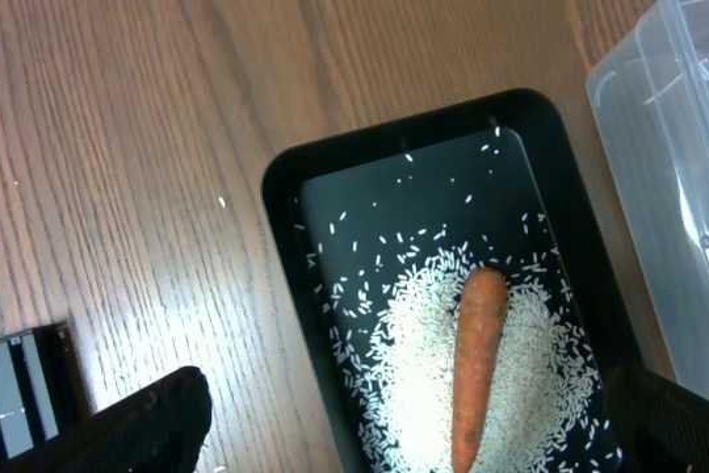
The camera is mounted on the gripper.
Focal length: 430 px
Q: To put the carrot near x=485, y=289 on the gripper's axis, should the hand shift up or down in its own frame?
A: For pointing at the carrot near x=485, y=289, the required vertical shift in the gripper's frame is down.
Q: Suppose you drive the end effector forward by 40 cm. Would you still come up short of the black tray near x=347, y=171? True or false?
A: False
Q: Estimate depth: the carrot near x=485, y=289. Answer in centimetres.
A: In camera coordinates, the carrot has a depth of 25.9 cm.
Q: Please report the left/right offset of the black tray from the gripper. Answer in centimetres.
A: Measured sideways from the fingers, the position of the black tray is 3.8 cm to the left.
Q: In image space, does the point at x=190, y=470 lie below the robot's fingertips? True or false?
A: True.
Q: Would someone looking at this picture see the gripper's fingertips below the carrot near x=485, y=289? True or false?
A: True.
